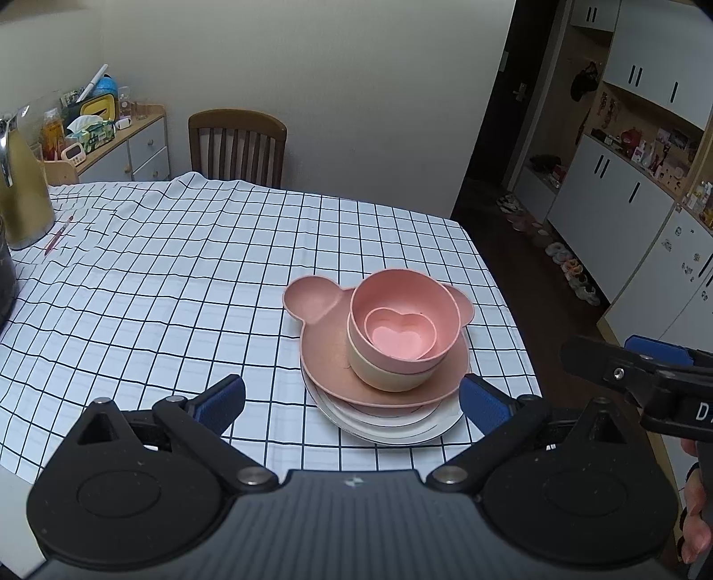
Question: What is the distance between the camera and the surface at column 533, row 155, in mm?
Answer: It's roughly 2563 mm from the lens.

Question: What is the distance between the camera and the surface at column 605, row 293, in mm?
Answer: It's roughly 1711 mm from the lens.

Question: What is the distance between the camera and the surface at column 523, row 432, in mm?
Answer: It's roughly 73 mm from the lens.

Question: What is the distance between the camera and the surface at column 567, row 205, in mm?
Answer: It's roughly 2064 mm from the lens.

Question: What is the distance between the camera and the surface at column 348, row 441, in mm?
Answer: It's roughly 331 mm from the lens.

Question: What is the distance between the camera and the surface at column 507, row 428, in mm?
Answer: It's roughly 76 mm from the lens.

